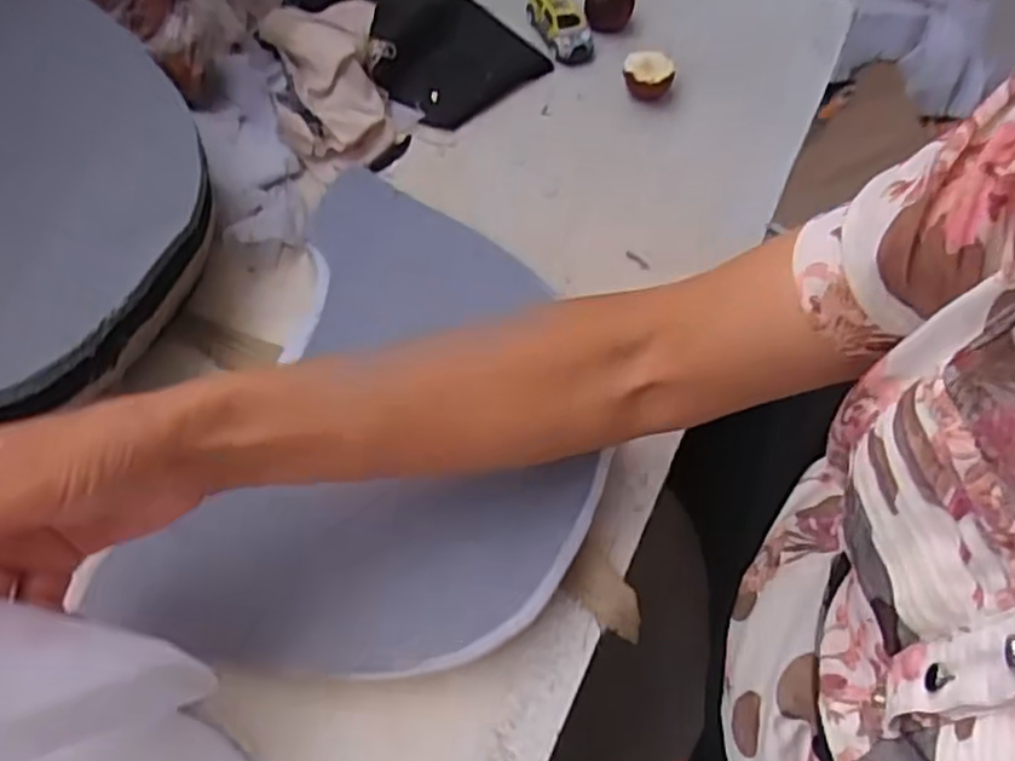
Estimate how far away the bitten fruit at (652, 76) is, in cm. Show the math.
Endpoints: (622, 72), (676, 72)
Physical size ~ 3.8 cm
Size in pixels = 676 - 622 = 54 px
Focal length ~ 810 px
Depth = focal length * physical size / size in pixels = 810 * 3.8 / 54 = 57.0 cm
